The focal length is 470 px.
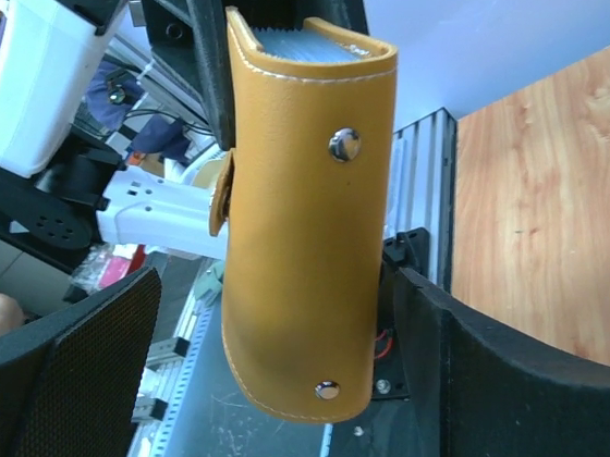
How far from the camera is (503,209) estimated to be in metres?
0.49

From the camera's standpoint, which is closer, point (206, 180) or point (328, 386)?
point (328, 386)

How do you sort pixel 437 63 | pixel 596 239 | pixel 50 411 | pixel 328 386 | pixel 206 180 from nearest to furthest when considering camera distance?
pixel 50 411
pixel 328 386
pixel 596 239
pixel 437 63
pixel 206 180

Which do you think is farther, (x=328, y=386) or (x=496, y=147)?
(x=496, y=147)

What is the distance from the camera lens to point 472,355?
0.08 m

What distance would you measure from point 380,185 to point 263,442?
53.9 cm

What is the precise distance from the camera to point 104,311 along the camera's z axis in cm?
10.3

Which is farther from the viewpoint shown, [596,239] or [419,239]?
[419,239]

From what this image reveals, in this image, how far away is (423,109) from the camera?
0.68 meters

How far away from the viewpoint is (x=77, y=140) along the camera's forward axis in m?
0.42

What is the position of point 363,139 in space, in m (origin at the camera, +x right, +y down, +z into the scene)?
(0.011, -0.017, 0.091)

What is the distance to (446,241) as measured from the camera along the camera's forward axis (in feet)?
1.74

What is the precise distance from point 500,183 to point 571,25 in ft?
0.67

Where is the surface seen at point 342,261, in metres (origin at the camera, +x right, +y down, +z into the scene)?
(0.008, 0.007, 0.105)

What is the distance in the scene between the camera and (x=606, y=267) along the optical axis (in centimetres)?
38.5

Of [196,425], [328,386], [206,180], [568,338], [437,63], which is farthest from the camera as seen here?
[206,180]

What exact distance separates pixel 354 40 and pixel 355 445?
17.57 inches

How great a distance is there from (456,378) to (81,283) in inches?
155.86

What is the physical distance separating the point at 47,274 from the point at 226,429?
3891 mm

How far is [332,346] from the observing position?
11.5cm

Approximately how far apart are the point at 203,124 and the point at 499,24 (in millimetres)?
450

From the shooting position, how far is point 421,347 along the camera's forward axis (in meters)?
0.11

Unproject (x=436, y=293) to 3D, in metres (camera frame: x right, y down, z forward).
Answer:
(0.033, 0.016, 0.118)
